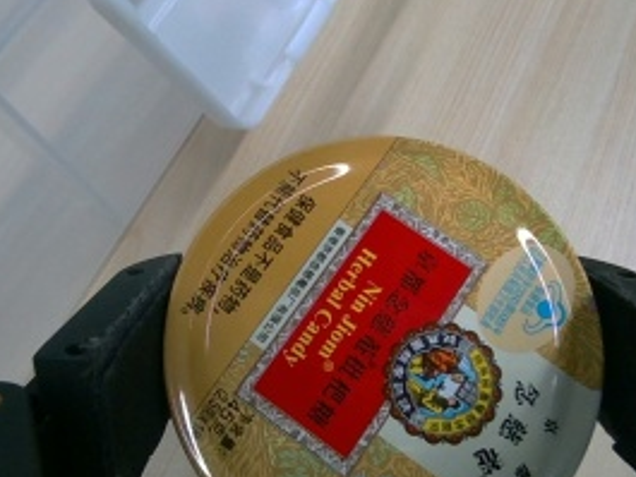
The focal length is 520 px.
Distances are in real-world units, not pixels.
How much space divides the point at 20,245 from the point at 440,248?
15.6 centimetres

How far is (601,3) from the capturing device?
213mm

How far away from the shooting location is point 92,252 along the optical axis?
0.178m

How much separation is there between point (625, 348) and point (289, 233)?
0.055 m

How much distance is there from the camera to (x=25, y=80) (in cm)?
19.9

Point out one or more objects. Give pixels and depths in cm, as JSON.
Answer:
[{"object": "round candy tin", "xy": [382, 339], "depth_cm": 7.6}]

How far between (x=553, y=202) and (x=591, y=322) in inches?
4.67

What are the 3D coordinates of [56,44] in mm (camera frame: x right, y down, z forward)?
(-101, -75, 205)

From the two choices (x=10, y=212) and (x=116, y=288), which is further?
(x=10, y=212)

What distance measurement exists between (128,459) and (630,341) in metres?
0.076

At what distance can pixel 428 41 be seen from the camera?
8.11 inches

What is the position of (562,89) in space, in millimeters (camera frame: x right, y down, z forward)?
(94, -57, 200)

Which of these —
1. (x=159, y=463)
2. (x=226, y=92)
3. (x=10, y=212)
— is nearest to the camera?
(x=226, y=92)

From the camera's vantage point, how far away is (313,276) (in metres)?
0.078

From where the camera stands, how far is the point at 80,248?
0.586ft

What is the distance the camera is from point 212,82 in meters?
0.125

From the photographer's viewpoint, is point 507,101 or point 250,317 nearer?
point 250,317

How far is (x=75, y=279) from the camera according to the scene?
17.5cm
